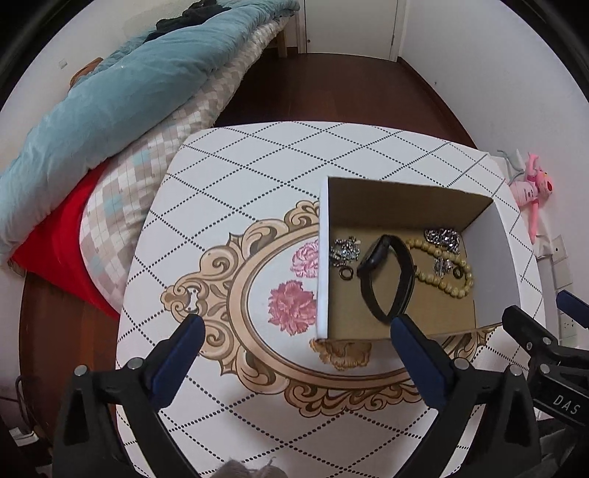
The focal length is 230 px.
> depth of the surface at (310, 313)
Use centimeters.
19.1 cm from the camera.
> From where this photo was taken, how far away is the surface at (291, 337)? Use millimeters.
Approximately 183 mm.
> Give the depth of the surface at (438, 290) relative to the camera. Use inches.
Roughly 7.5 in from the viewpoint.
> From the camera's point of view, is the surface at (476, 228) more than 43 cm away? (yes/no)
no
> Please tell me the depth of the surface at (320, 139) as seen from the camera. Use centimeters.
It's 28.1 cm away.
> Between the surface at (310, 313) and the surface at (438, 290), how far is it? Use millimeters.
Looks like 130 mm.
